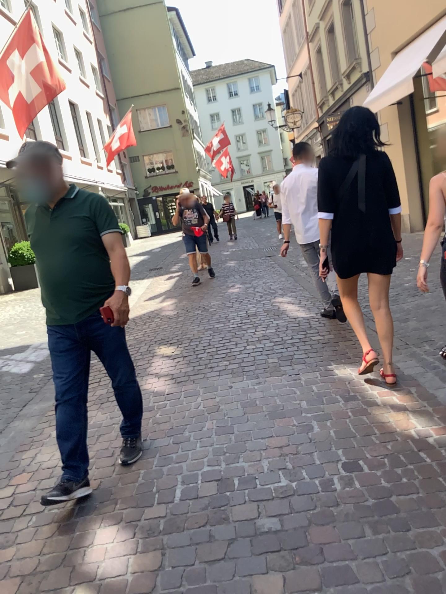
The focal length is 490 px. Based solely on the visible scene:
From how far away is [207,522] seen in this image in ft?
6.69

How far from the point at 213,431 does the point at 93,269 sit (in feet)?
3.82

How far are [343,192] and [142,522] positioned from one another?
2.10 metres

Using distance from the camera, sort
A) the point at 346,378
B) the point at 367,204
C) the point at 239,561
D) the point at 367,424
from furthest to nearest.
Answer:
the point at 346,378 → the point at 367,204 → the point at 367,424 → the point at 239,561

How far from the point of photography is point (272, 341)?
4441mm

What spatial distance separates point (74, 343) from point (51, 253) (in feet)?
1.51

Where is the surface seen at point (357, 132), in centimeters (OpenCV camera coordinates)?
(79, -96, 291)

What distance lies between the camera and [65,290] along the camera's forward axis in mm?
2359

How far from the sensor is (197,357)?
14.1 ft

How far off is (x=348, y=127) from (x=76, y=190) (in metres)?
1.61

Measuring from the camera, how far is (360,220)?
298 centimetres

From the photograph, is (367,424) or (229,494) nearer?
(229,494)

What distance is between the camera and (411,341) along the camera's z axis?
12.7 ft

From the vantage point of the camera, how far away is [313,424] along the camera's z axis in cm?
274

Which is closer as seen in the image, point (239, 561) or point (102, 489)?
point (239, 561)

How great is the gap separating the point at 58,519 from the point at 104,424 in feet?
2.78

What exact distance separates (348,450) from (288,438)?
1.11 feet

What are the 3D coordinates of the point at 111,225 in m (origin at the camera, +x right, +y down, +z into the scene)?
(-0.56, -0.35, 2.45)

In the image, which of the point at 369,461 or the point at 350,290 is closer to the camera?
the point at 369,461

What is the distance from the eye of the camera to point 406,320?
14.4ft

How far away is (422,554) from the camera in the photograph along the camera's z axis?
5.56 feet

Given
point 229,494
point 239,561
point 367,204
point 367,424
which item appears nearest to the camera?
point 239,561

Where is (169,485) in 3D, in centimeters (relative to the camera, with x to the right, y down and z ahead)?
(-26, 91, 236)
